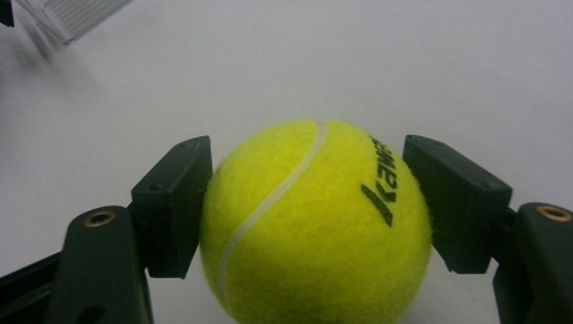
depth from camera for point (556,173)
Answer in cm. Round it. Close to 14 cm.
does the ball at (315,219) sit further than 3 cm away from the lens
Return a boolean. True
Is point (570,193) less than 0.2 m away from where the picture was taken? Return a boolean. True
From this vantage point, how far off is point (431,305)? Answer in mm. Point (431,305) sits about 131 mm away.
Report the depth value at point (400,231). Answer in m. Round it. Depth: 0.07 m.
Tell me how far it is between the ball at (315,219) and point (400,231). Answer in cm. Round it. They're about 2 cm apart.
